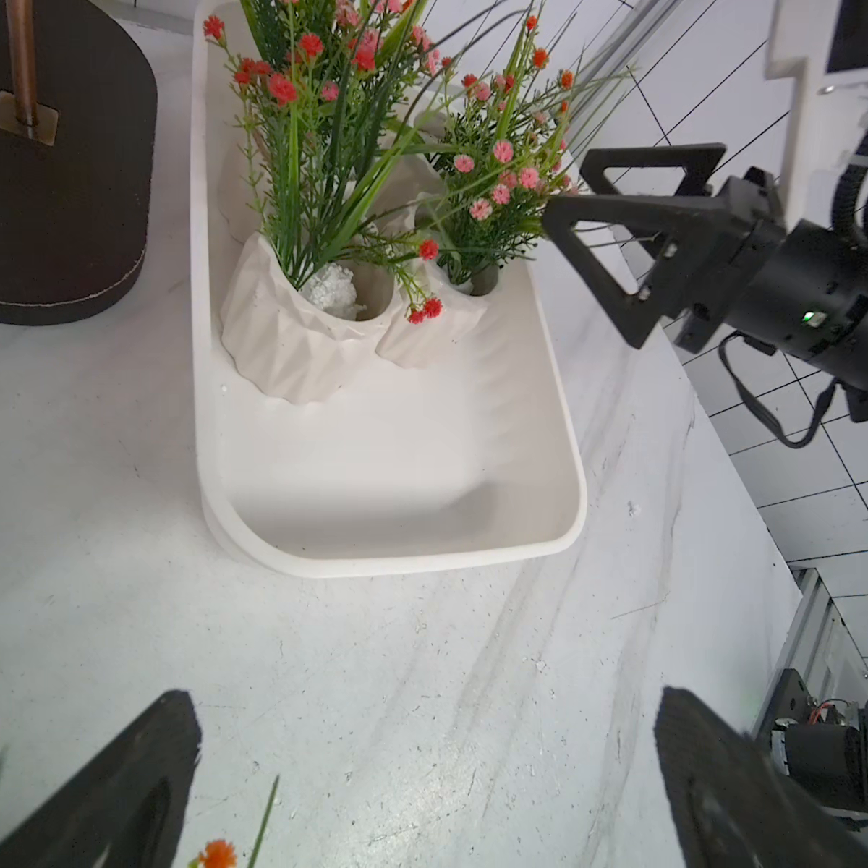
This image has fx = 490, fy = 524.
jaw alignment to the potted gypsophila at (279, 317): left: 69 mm, up: 25 mm
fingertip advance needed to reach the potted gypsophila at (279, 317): 188 mm
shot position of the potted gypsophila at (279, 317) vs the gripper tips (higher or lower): higher
